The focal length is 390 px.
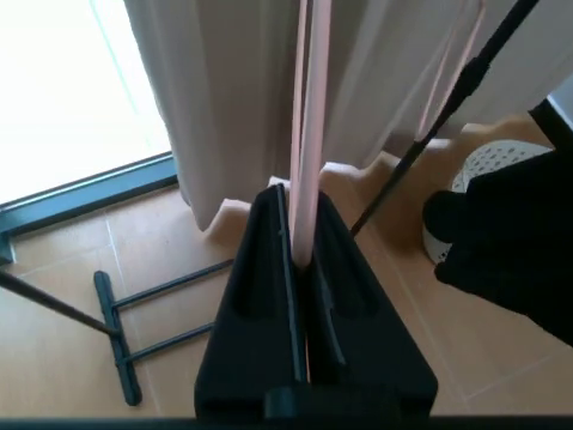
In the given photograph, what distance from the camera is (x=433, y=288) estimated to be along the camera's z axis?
1.32 meters

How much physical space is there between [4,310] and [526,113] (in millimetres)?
2003

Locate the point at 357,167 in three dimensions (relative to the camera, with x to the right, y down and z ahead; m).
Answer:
(0.246, -0.170, 1.402)

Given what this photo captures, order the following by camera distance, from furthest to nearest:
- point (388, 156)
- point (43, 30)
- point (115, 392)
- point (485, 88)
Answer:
point (388, 156) > point (485, 88) > point (115, 392) > point (43, 30)

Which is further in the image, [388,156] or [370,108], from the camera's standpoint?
[388,156]

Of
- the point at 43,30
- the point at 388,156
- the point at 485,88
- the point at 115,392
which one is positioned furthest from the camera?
the point at 388,156

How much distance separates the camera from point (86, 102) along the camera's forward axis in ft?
3.07

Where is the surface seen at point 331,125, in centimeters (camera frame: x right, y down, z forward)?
(12.3, -24.9, 109.3)

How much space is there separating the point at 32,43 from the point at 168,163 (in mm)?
569

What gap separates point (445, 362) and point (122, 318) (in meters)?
0.99

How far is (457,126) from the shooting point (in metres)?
1.45

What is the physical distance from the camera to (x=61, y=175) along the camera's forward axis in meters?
1.16

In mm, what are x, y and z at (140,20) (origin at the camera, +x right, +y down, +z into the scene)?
(-211, -280, 550)

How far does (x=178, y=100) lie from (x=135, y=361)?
2.561ft

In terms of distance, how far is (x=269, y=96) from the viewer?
33.59 inches

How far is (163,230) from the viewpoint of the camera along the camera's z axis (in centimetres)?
125.2

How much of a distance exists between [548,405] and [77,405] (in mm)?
1376

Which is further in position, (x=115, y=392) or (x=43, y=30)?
(x=115, y=392)

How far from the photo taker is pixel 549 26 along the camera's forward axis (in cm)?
105.2

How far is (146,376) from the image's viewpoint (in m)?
1.09

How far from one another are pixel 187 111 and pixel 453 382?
3.594 ft

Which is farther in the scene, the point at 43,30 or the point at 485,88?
the point at 485,88

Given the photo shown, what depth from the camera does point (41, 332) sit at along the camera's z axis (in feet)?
3.56
